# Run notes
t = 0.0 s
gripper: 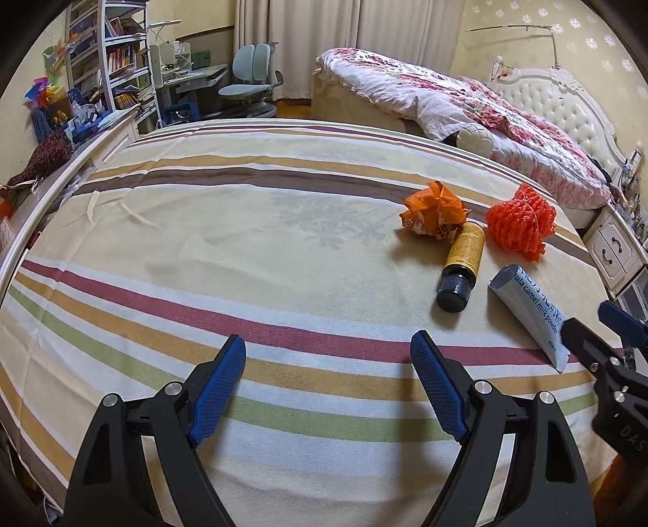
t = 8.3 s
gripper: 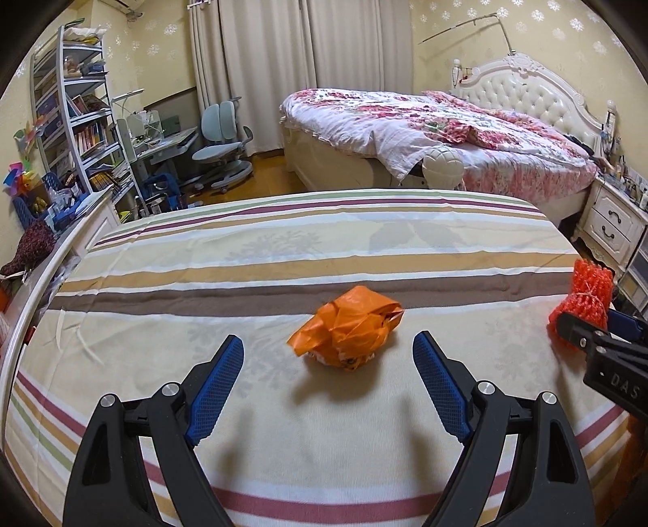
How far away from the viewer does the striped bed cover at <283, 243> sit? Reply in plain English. Somewhere near 0.236 m.
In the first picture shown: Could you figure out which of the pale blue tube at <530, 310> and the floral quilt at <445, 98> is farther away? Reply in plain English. Farther: the floral quilt
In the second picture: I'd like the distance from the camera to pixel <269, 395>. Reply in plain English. 0.129 m from the camera.
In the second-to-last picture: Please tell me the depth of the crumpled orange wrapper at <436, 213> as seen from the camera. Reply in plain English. Estimated at 0.148 m.
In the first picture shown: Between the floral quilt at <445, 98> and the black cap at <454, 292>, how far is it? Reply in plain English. Looks like 0.658 m.
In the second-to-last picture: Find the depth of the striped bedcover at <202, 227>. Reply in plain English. About 0.167 m from the camera.
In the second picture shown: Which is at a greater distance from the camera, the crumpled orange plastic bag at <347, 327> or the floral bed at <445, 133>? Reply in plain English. The floral bed is further.
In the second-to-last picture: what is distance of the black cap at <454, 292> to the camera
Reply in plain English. Estimated at 0.126 m.
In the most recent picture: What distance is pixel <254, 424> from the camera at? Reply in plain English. Somewhere near 0.116 m.
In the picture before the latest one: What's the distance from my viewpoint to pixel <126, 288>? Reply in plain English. Close to 0.129 m.
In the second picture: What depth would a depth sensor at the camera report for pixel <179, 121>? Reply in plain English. The camera is 1.895 m from pixel <179, 121>.
